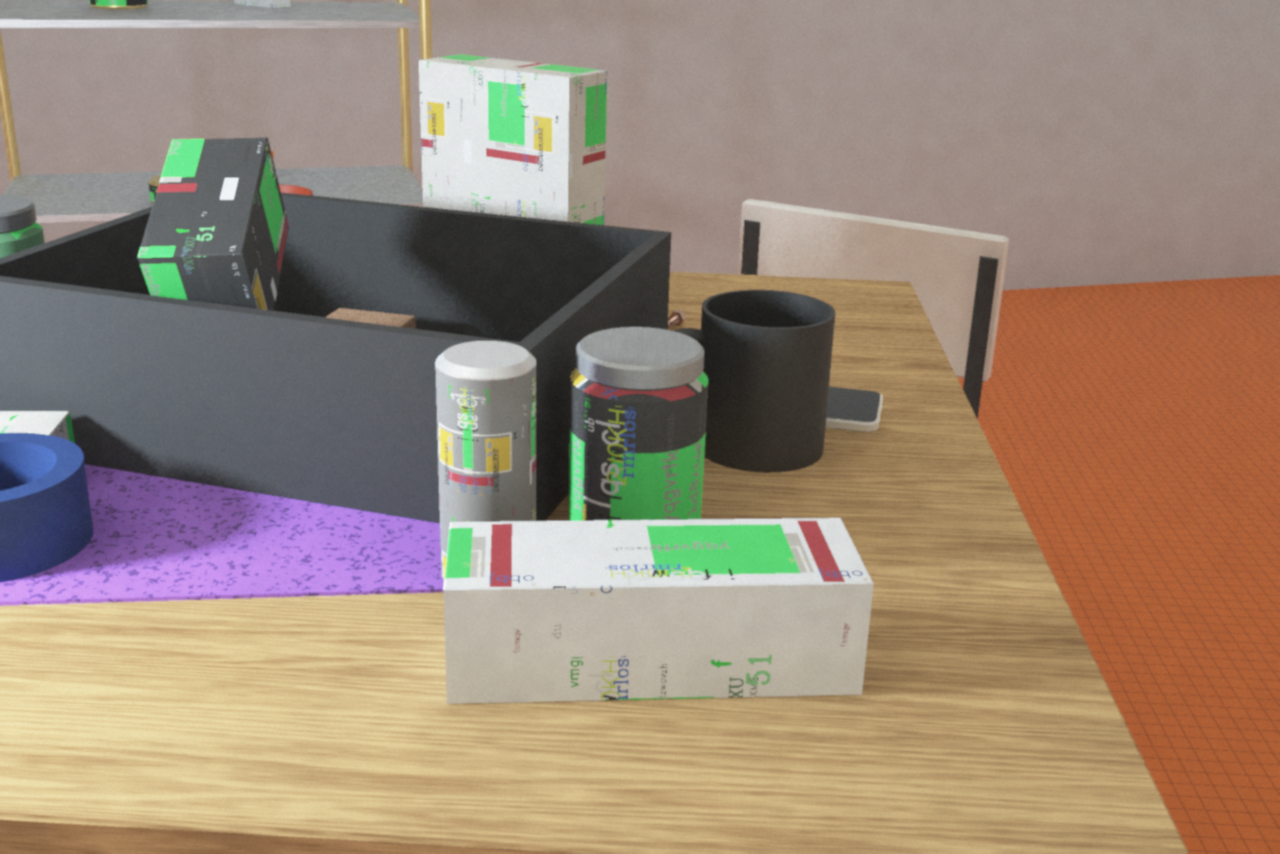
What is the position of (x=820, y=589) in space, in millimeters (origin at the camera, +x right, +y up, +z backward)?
(86, -78, -649)

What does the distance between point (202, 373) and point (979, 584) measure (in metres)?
0.489

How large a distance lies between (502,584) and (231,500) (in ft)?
0.955

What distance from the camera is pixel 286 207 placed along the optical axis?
3.661 feet

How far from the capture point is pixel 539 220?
1060mm

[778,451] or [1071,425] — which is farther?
[1071,425]

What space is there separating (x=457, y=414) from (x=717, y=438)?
0.876 ft

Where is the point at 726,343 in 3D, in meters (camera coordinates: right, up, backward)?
(0.058, 0.056, -0.901)

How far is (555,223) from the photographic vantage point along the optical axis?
3.453 feet

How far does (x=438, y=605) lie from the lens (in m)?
0.744

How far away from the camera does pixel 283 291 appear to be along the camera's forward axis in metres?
1.145

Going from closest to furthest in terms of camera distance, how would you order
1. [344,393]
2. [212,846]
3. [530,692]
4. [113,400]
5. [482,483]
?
1. [212,846]
2. [530,692]
3. [482,483]
4. [344,393]
5. [113,400]

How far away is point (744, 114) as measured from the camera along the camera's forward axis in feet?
14.121

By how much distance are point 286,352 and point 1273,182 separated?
4.920 metres

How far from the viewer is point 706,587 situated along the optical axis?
64.3 centimetres

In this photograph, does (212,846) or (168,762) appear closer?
(212,846)

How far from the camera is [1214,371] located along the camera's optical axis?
4.055 metres
